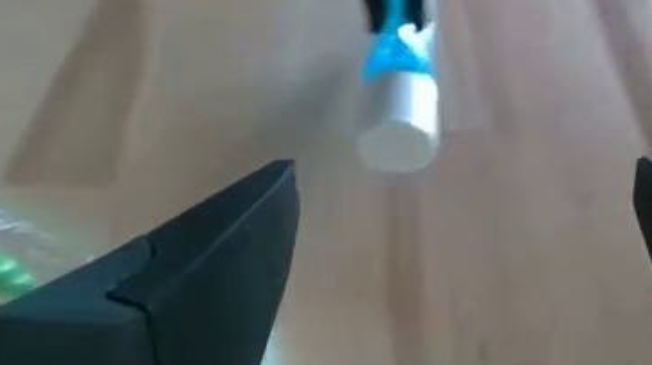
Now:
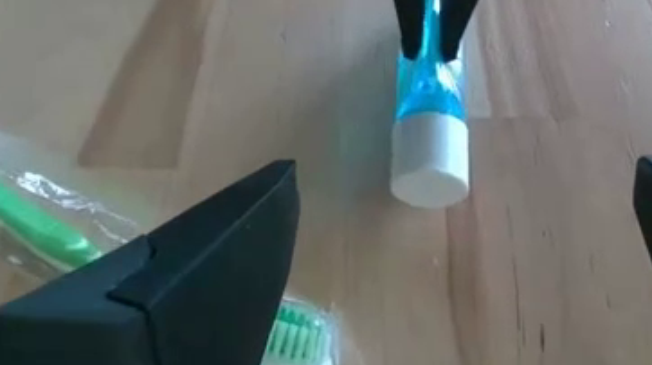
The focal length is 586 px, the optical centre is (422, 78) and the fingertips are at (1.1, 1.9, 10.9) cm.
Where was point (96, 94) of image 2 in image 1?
[25, 110]
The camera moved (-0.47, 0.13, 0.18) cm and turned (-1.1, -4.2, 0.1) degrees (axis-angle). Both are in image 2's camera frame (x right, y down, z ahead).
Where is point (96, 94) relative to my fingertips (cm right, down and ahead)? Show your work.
In image 1: (25, 110)
Lens distortion: small, but the shift is too small to rely on once the turn is undone
Depth by eye ≈ 19.5 cm
Right of the camera ≈ -11.0 cm
Down from the camera ≈ 0.5 cm
Offset = (right, down, depth) − fingertips = (-11.0, 0.5, 19.5) − (1.1, 1.9, 10.9) = (-12.1, -1.4, 8.6) cm
Between the fingers? no
